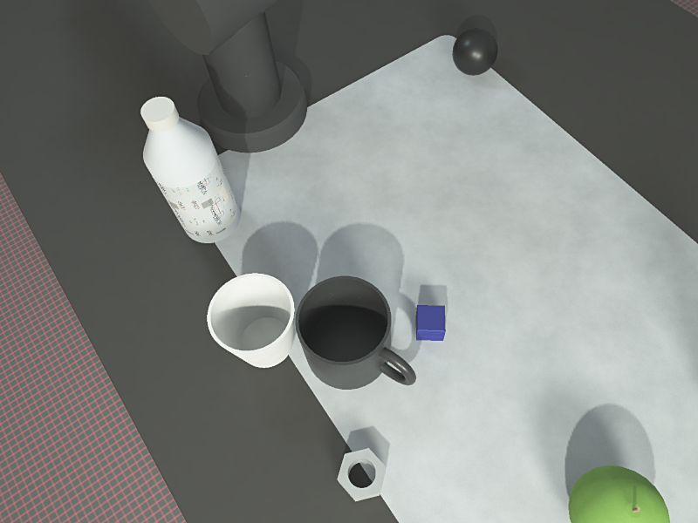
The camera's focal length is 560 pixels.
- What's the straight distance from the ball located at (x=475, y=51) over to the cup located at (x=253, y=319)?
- 42.5 cm
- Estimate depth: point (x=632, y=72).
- 73.3 cm
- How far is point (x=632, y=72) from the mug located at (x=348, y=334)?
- 51.4 cm
